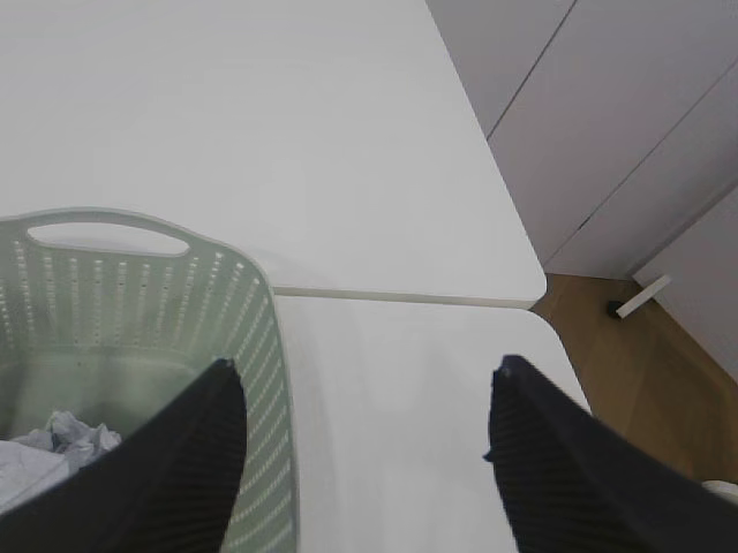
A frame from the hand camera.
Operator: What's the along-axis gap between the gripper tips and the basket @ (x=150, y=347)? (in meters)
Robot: roughly 0.172 m
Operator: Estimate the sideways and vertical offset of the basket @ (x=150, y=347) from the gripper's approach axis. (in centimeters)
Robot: left by 11.8 cm / down by 10.6 cm
